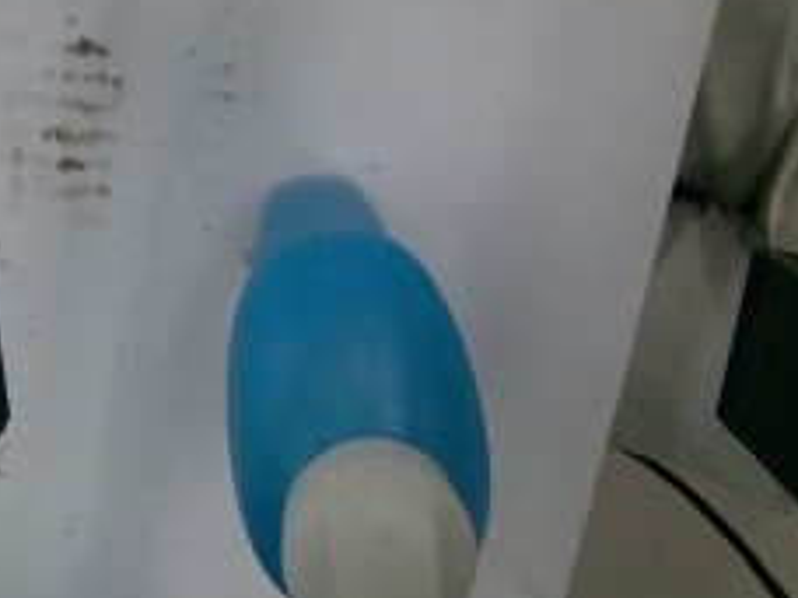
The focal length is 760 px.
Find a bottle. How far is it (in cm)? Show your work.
Position in the image: (351, 393)
Endpoints: (229, 426), (484, 426)
Size in pixels = 484 - 229 = 255 px
Physical size ~ 5.1 cm
Distance from the camera = focal length * physical size / size in pixels = 760 * 5.1 / 255 = 15.2 cm
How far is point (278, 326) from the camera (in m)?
0.150
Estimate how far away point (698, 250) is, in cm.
47.2
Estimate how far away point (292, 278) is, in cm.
15.5
